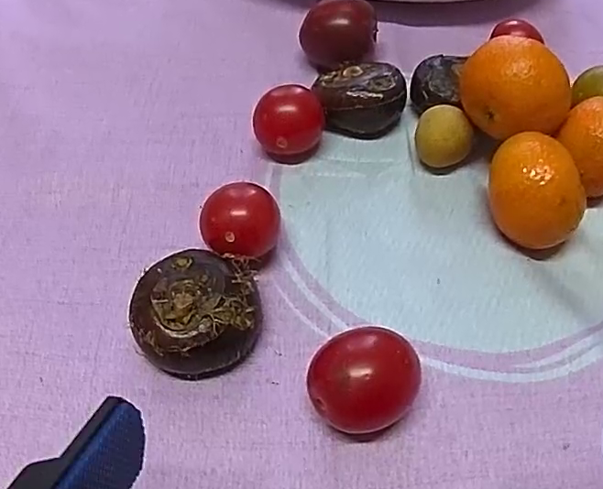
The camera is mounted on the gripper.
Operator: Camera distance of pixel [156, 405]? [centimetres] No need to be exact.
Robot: 17 centimetres or so.
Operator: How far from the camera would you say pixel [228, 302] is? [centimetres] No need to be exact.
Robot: Looks like 17 centimetres.
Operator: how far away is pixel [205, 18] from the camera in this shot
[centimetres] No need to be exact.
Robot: About 32 centimetres from the camera.
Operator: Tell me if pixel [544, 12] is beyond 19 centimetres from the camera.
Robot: yep
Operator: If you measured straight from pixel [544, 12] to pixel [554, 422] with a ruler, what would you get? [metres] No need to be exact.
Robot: Looks like 0.29 metres.
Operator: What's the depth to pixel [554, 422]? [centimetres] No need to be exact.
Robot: About 16 centimetres from the camera.
